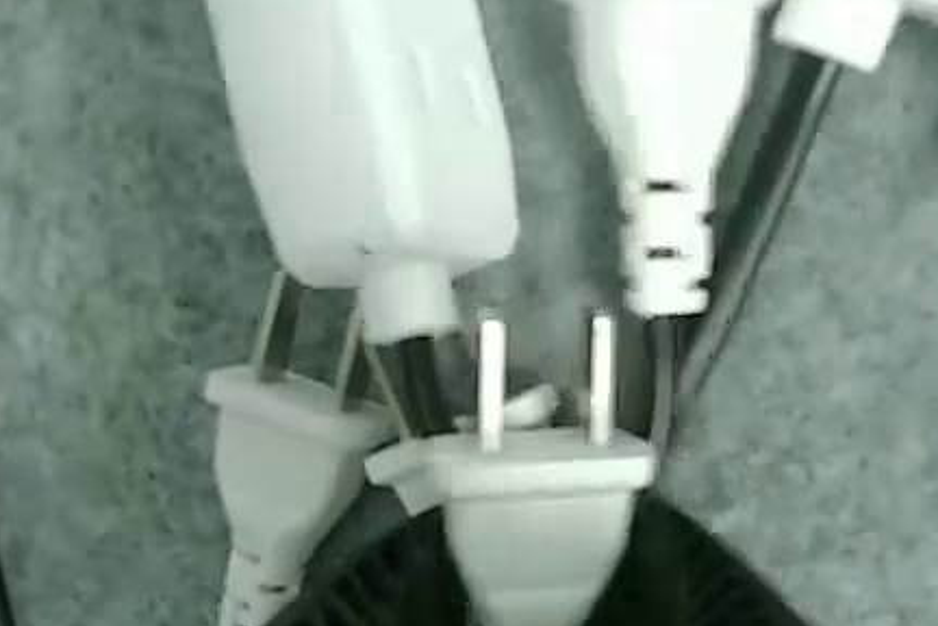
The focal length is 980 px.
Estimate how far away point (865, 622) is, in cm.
11.7
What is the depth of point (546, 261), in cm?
12.6
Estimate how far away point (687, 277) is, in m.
0.11
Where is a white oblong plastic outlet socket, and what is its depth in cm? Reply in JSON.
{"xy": [368, 114], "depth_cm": 10.3}
